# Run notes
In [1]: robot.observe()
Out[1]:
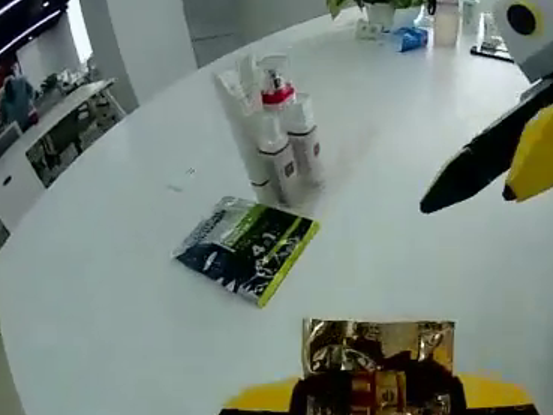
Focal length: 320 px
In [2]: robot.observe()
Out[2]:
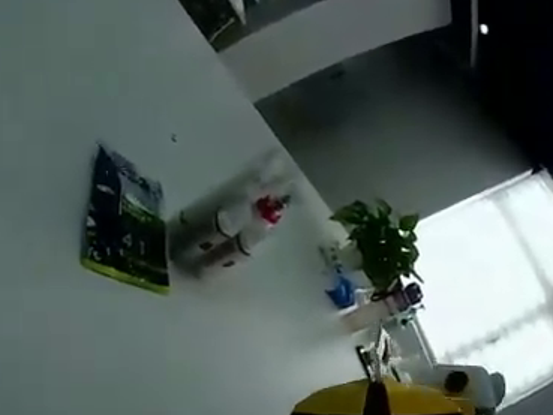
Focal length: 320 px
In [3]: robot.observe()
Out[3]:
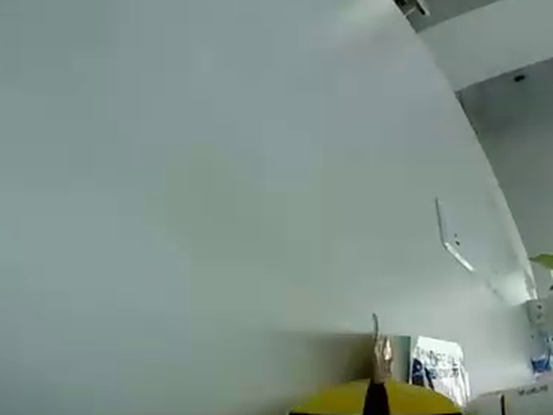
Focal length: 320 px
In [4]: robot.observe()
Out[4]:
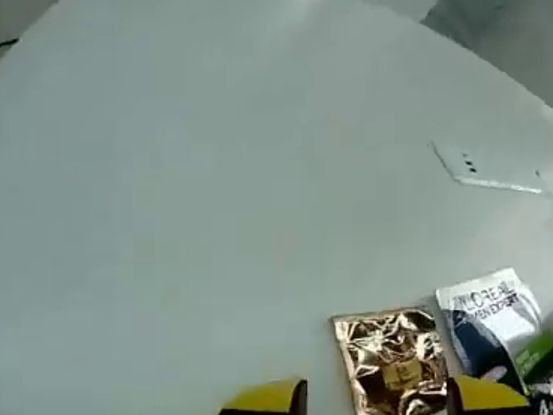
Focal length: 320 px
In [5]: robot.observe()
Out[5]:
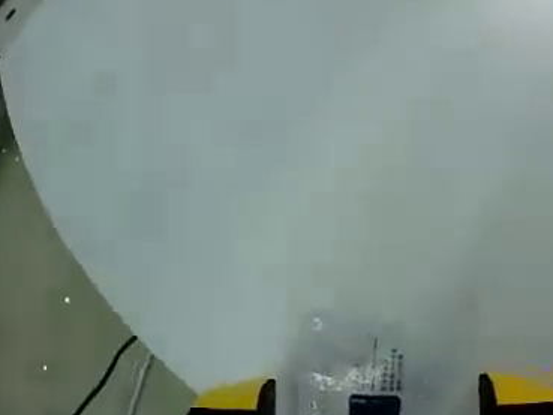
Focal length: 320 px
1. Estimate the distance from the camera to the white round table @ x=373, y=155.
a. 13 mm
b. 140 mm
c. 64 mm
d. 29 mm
b. 140 mm
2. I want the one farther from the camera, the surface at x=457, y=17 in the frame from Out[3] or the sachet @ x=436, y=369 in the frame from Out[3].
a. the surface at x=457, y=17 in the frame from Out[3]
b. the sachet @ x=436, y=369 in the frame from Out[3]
a. the surface at x=457, y=17 in the frame from Out[3]
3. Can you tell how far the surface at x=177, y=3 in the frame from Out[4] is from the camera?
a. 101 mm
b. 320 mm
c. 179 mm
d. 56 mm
b. 320 mm
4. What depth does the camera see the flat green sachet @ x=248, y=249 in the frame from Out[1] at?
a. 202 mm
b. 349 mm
b. 349 mm
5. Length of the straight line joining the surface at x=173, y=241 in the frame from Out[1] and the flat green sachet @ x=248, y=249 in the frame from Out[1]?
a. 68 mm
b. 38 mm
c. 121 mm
c. 121 mm
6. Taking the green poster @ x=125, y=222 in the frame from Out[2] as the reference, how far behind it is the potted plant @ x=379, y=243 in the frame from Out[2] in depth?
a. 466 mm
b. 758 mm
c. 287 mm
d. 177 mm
b. 758 mm
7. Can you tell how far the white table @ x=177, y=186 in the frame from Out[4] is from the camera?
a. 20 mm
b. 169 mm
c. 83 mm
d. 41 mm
b. 169 mm
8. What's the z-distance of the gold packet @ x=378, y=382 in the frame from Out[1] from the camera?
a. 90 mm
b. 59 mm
a. 90 mm
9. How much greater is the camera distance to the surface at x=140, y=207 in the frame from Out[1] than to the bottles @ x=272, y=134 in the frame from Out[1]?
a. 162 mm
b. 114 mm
a. 162 mm
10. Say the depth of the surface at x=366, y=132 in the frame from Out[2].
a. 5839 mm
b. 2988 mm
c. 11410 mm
b. 2988 mm
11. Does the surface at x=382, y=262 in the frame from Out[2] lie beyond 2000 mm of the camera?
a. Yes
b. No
b. No
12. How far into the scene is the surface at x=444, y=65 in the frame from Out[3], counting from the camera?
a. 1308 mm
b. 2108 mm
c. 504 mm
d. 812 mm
b. 2108 mm
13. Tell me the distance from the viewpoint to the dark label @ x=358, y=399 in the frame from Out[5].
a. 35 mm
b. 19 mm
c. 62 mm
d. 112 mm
d. 112 mm
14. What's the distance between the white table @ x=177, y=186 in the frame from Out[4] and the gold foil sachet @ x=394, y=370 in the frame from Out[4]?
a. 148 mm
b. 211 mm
a. 148 mm
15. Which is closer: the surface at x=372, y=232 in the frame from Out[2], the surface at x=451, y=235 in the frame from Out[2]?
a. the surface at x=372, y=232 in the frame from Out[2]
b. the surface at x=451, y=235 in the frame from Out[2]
a. the surface at x=372, y=232 in the frame from Out[2]
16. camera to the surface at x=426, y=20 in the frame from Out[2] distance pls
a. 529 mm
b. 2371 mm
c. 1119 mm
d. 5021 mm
b. 2371 mm
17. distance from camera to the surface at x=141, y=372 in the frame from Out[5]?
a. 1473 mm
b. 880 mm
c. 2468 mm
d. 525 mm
b. 880 mm
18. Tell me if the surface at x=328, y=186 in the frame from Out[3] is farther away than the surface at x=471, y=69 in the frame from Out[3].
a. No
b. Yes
a. No
